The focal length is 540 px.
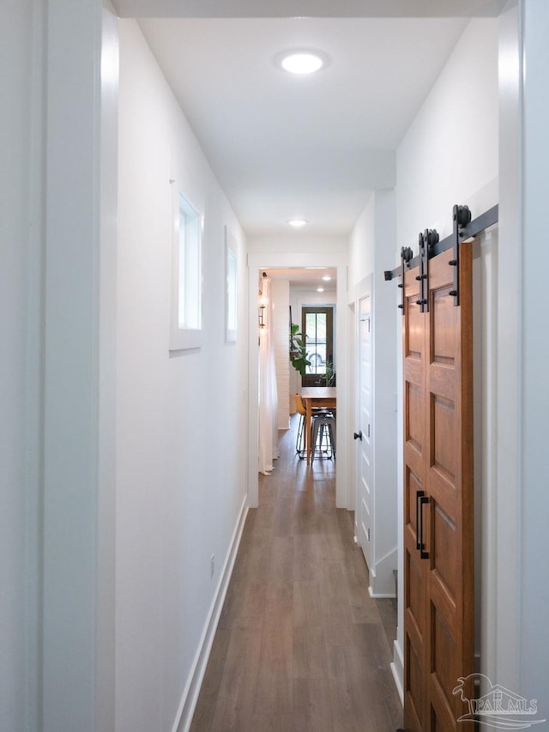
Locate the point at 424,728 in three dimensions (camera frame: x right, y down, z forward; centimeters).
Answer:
(52, 126, 188)

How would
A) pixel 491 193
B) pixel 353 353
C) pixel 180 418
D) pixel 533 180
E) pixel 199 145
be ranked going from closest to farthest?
pixel 533 180 → pixel 491 193 → pixel 180 418 → pixel 199 145 → pixel 353 353

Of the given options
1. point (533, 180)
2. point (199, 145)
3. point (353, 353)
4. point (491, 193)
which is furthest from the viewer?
point (353, 353)

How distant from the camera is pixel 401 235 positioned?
253cm

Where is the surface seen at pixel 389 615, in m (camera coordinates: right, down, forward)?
(0.69, 1.49, 3.23)

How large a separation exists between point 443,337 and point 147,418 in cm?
94

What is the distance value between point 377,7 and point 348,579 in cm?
345

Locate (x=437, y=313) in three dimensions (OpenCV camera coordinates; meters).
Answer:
(0.52, -0.17, 1.74)

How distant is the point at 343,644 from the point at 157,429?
1850 millimetres

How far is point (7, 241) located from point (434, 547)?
1.53m

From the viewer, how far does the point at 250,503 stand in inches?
209

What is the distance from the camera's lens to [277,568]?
3.89m

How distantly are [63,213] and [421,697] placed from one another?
77.9 inches

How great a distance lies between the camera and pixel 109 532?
1.03 metres

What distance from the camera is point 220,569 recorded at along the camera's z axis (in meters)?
3.36

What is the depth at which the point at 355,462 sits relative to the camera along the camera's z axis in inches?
191

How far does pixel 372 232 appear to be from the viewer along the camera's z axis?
11.7ft

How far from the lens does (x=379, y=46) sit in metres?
1.73

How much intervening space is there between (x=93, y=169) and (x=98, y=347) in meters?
0.31

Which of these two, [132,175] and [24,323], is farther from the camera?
[132,175]

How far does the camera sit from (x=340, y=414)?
523 cm

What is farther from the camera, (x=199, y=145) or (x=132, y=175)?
(x=199, y=145)

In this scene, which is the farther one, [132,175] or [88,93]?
[132,175]
